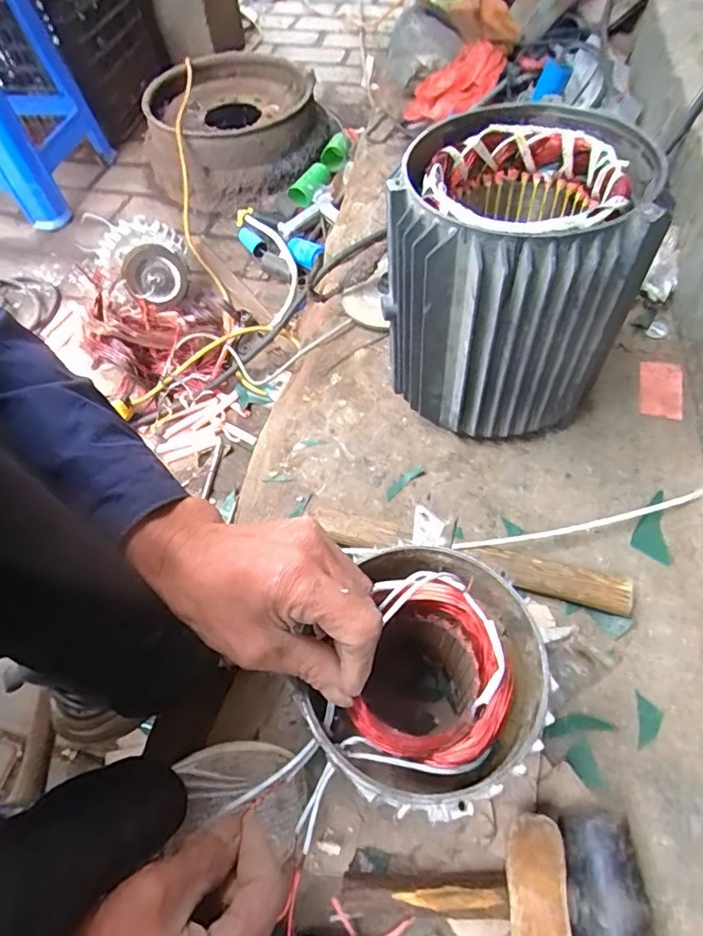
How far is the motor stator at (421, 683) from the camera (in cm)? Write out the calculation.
Edge pixels: (428, 547), (430, 821)
Real size ≈ 21.0 cm
Apparent size = √((430 - 428)² + (821 - 547)²) = 274 px
Focal length ≈ 510 px
Depth = focal length · real size / apparent size = 510 · 21.0 / 274 = 39.1 cm
